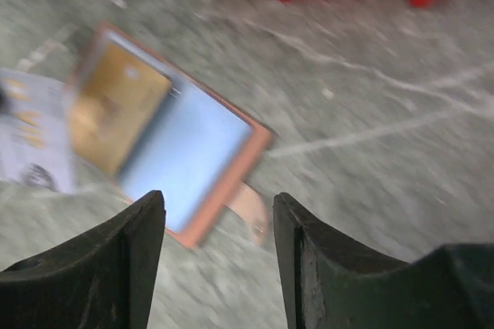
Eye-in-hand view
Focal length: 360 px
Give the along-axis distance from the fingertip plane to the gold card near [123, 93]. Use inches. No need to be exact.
5 inches

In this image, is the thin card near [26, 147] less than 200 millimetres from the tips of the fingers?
Yes

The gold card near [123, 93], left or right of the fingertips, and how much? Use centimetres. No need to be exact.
Left 8 centimetres

